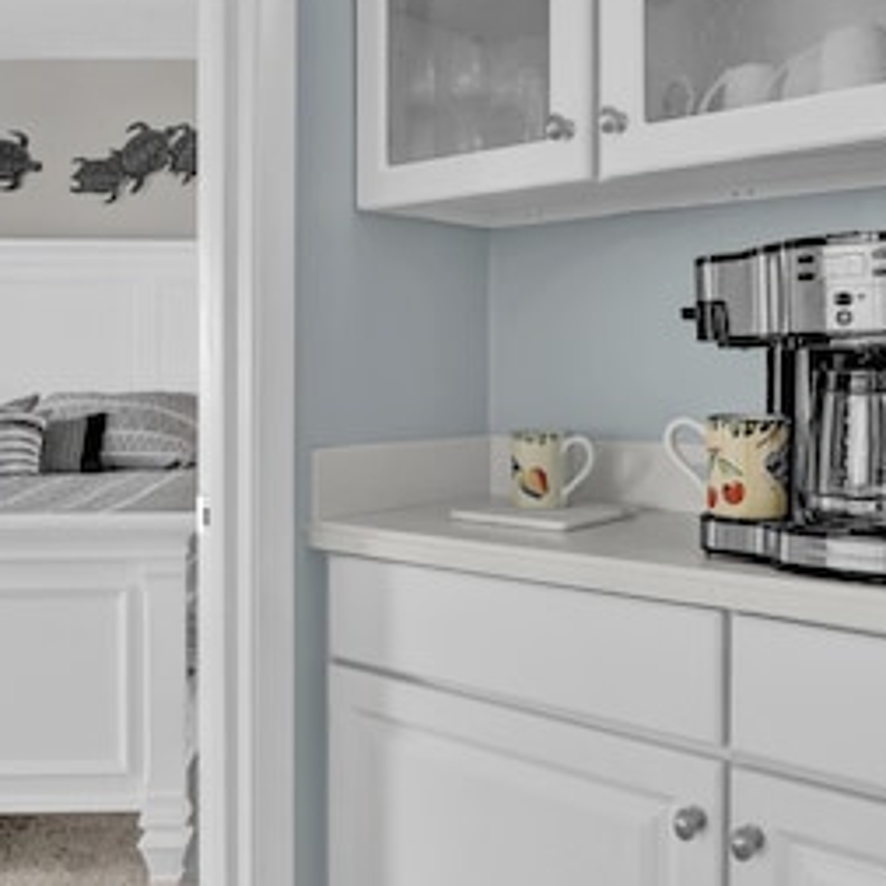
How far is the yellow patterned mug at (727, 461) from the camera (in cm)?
136.2
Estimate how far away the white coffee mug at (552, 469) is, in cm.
170.0
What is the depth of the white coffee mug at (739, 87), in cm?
140.5
